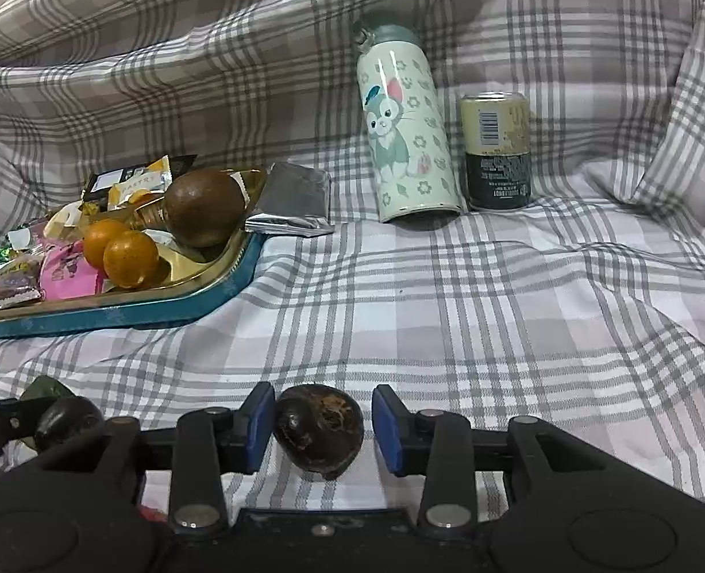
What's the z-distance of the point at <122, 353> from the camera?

24.5cm

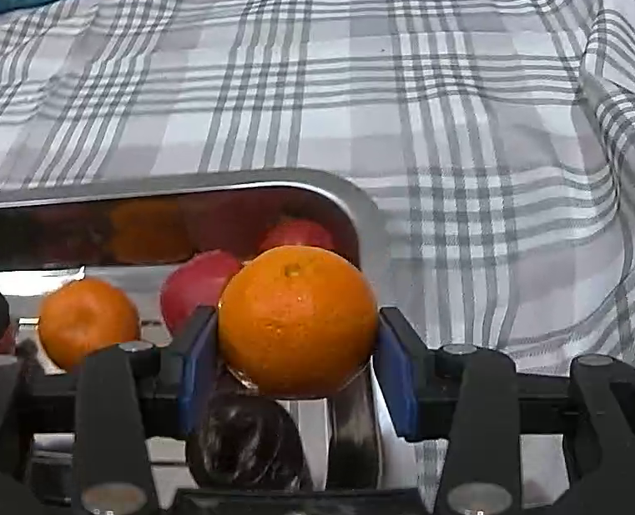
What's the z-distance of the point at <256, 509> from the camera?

6.0cm

